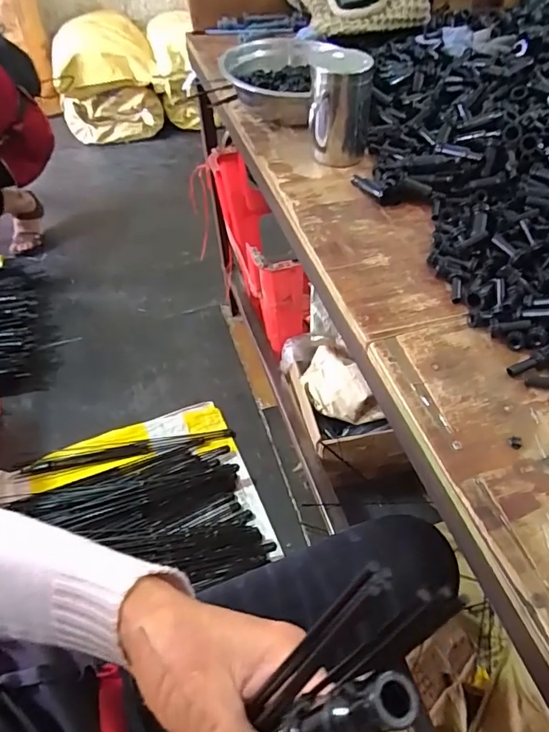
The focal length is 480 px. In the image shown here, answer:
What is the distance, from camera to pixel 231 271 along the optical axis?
140.4 centimetres

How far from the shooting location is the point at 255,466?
1.172 metres

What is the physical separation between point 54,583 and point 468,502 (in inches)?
11.19

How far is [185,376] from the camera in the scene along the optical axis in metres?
1.354

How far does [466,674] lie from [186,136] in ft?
6.961

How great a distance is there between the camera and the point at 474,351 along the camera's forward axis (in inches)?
17.88

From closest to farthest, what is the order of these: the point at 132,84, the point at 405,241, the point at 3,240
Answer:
the point at 405,241, the point at 3,240, the point at 132,84

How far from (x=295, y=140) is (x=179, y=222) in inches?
42.20

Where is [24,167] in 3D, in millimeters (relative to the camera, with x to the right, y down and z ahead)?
(-733, -582, 1541)

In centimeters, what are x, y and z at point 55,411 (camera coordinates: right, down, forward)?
(-57.0, 12.3, 132.7)

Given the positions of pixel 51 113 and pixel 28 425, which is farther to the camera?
pixel 51 113

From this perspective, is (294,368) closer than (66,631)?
No

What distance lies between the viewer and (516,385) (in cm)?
42.2

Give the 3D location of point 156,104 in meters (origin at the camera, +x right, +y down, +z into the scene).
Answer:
(-0.466, -1.054, 2.068)

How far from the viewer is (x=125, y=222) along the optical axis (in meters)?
1.817

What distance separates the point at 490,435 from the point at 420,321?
0.143 meters

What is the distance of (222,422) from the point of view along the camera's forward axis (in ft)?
4.181

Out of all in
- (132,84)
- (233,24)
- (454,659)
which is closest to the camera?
(454,659)

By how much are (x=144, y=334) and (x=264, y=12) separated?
0.852m

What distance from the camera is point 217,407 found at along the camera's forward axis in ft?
4.245

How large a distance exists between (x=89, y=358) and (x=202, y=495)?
561mm

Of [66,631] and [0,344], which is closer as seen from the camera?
[66,631]

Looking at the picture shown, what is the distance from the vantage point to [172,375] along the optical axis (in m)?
1.343
